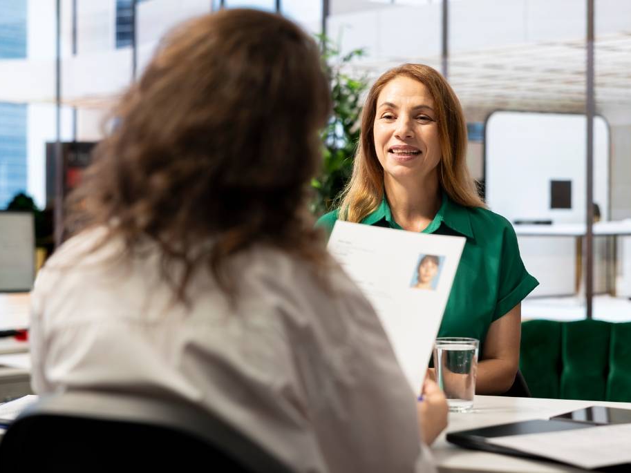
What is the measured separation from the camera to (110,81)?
10359 mm

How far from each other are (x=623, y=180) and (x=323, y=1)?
320 cm

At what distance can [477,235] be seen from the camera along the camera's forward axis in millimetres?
2085

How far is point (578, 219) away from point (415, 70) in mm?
4528

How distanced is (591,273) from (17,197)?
672 cm

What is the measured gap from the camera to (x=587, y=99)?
6126mm

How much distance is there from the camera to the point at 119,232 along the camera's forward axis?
94 cm

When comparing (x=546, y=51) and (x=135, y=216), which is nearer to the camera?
(x=135, y=216)

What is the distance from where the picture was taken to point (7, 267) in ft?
13.1

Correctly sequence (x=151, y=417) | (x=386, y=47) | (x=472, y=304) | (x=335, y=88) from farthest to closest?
1. (x=386, y=47)
2. (x=335, y=88)
3. (x=472, y=304)
4. (x=151, y=417)

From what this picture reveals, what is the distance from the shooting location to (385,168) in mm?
2140

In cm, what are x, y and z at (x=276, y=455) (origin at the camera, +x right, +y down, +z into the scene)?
(-4, 22, 86)

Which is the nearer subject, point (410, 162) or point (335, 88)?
point (410, 162)

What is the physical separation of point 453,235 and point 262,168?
124cm

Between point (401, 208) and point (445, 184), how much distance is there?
124 mm

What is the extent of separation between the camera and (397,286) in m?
1.47

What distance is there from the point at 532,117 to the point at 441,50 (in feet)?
3.33

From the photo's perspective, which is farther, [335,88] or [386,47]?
[386,47]

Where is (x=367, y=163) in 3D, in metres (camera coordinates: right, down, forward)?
(0.13, -0.19, 2.23)

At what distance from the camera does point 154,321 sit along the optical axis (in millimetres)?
868

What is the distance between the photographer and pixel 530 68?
648 centimetres

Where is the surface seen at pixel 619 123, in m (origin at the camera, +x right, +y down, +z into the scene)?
(2.11, -0.79, 6.04)

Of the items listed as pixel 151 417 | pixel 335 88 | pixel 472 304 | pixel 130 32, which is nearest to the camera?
pixel 151 417
